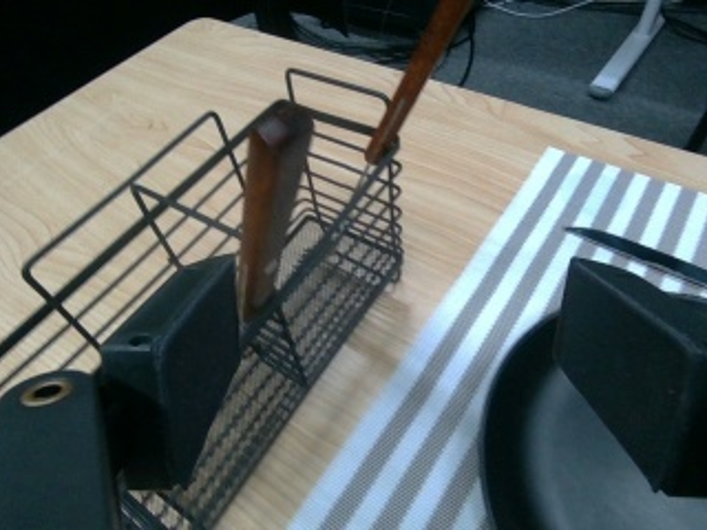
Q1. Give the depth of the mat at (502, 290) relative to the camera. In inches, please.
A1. 13.0 inches

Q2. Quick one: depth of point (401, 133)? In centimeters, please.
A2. 44.7 centimeters

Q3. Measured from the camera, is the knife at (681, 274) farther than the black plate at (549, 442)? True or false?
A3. true

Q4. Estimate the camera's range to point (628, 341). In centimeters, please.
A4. 7.8 centimeters

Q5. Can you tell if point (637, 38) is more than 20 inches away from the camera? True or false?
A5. true

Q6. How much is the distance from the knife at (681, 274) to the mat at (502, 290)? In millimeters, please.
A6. 117 millimeters

